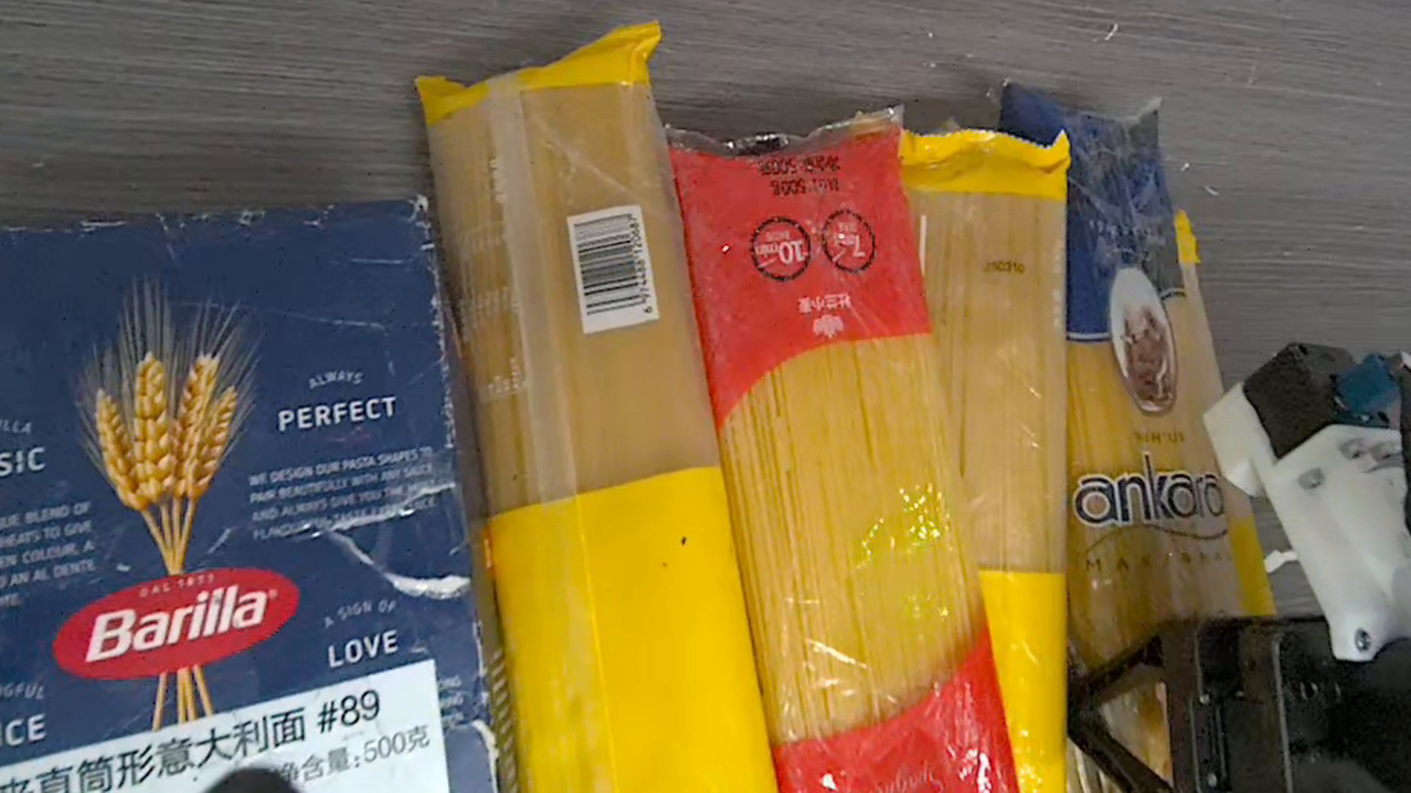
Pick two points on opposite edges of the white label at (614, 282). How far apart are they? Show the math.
Real span ≈ 3.7 cm
Endpoints: (601, 211), (622, 327)
Span in the image = √((622 - 601)² + (327 - 211)²) = 118 px
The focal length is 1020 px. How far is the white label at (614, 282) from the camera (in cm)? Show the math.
Depth = focal length · real span / span in the image = 1020 · 3.7 / 118 = 32.0 cm
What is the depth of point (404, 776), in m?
0.254
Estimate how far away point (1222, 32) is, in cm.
55.9
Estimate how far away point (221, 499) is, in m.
0.255
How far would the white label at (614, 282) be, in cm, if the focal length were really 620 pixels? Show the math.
Depth = focal length · real span / span in the image = 620 · 3.7 / 118 = 19.4 cm
